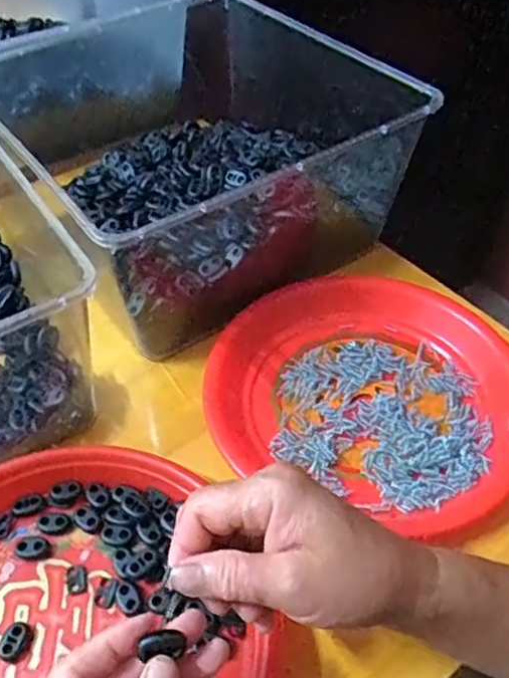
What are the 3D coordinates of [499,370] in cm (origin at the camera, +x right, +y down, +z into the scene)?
(18.7, 2.4, 48.4)

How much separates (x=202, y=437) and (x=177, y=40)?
17.97 inches

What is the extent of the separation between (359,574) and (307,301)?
294 millimetres

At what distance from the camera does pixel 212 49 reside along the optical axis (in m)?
0.688

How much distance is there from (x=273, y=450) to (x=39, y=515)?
164 millimetres

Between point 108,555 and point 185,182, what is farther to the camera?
point 185,182

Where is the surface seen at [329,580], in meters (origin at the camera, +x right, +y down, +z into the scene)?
(0.031, 0.101, 0.257)

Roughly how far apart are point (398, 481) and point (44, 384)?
26.1 centimetres

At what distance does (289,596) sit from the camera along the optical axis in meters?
0.255

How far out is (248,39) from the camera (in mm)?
655

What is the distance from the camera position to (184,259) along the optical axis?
0.471 metres

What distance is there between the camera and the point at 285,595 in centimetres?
25.5

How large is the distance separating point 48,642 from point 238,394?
206mm

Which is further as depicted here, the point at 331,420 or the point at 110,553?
the point at 331,420

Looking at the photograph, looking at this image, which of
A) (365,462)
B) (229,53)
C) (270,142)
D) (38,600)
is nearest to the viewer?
(38,600)

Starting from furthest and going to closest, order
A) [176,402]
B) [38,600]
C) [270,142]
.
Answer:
[270,142]
[176,402]
[38,600]

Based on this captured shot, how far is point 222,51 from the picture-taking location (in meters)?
0.685

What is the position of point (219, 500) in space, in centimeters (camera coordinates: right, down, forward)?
(-1.6, 7.3, 27.6)

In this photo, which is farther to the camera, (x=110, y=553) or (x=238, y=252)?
(x=238, y=252)

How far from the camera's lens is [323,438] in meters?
0.445

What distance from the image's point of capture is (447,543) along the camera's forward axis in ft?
1.270

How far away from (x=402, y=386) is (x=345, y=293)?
0.097 meters

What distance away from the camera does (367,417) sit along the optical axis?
457 mm
